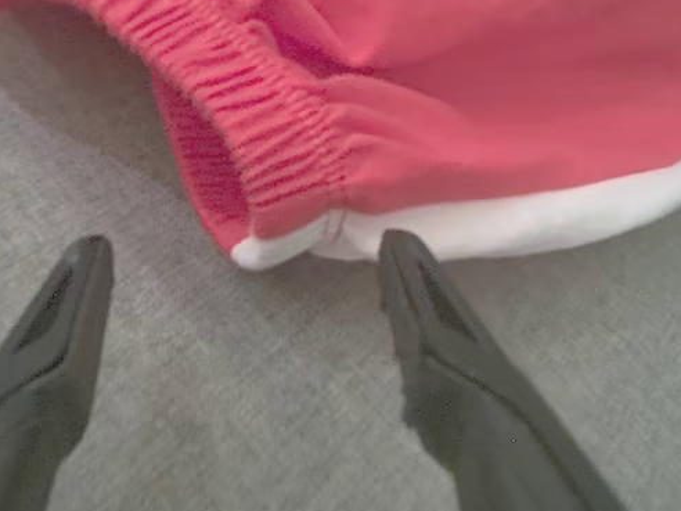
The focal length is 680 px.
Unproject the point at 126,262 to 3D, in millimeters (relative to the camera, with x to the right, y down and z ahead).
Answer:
(-44, 2, 136)

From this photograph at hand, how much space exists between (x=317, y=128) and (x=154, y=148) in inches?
2.23

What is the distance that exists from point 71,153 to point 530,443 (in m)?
0.12

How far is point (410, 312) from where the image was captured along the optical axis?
0.299 feet

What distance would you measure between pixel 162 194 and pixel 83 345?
0.07 m

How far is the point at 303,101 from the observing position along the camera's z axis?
115mm

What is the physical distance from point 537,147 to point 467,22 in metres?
0.03

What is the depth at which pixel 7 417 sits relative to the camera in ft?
0.23

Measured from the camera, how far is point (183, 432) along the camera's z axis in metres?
0.12

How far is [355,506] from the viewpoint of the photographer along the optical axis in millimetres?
128

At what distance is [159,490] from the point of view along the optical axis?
114mm

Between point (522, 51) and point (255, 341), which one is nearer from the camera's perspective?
point (255, 341)

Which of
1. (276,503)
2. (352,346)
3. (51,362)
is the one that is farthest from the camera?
(352,346)

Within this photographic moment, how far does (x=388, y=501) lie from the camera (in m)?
0.13

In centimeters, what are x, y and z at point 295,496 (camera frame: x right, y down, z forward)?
(-0.8, 4.3, 12.5)

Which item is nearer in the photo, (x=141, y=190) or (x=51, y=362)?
(x=51, y=362)

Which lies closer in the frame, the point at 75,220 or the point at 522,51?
the point at 75,220

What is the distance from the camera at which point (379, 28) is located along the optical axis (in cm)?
13.9

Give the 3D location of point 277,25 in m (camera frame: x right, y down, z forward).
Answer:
(-0.012, -0.044, 0.127)

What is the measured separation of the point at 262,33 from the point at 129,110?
0.06 m

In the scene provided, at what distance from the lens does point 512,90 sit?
0.17m

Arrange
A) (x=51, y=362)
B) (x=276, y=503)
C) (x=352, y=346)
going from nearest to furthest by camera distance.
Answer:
1. (x=51, y=362)
2. (x=276, y=503)
3. (x=352, y=346)

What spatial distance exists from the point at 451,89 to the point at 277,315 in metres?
0.06
